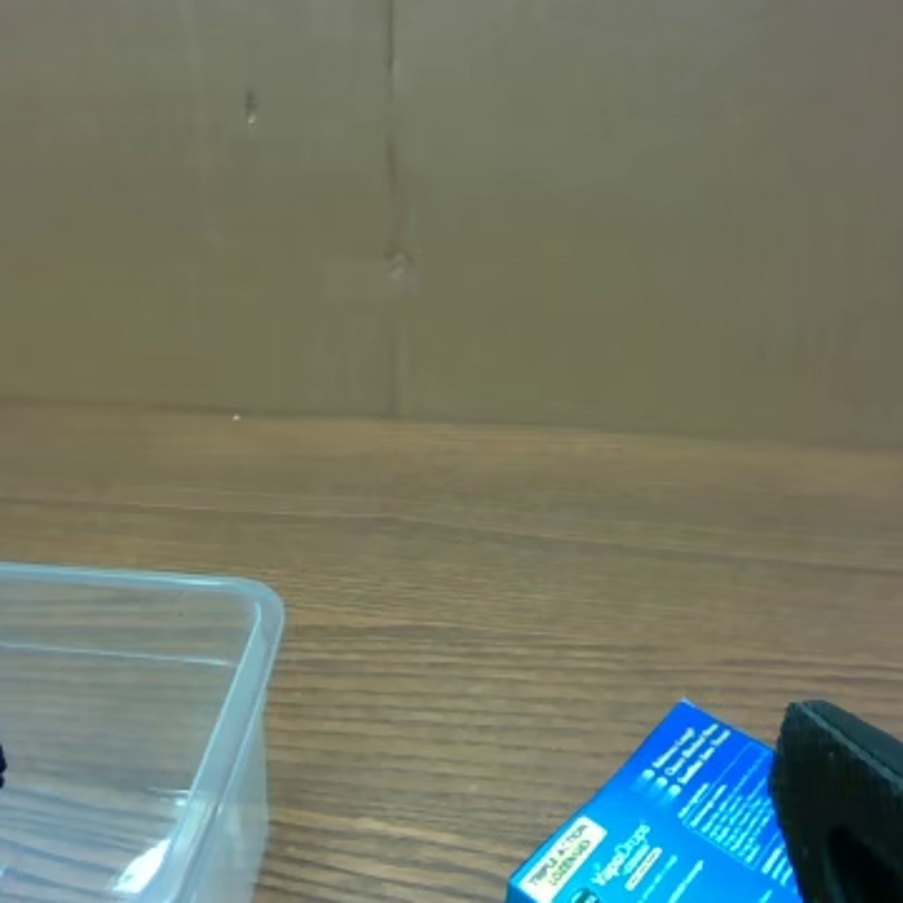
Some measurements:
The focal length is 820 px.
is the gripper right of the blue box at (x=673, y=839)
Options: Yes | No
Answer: No
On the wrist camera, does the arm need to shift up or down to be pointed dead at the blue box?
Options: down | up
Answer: down
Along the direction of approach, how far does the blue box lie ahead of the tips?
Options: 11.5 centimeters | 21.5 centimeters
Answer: 11.5 centimeters
